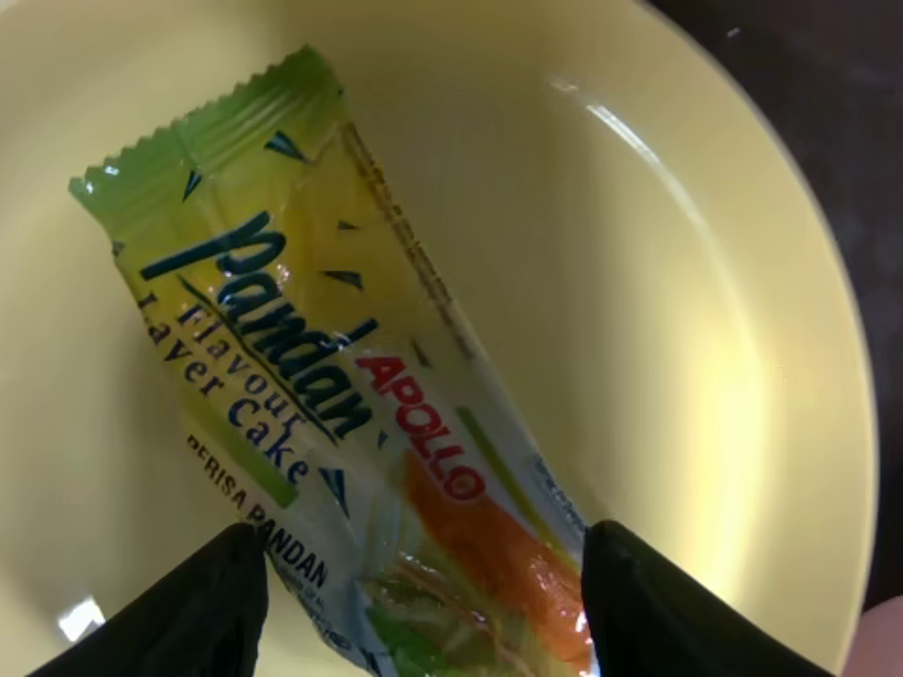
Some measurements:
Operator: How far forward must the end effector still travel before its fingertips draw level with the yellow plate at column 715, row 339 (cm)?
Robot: Around 4.4 cm
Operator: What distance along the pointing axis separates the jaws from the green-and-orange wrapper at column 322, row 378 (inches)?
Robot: Around 0.5 in
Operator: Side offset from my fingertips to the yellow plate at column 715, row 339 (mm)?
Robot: Right: 63 mm
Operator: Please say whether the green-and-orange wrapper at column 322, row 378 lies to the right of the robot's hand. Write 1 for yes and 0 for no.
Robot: 0
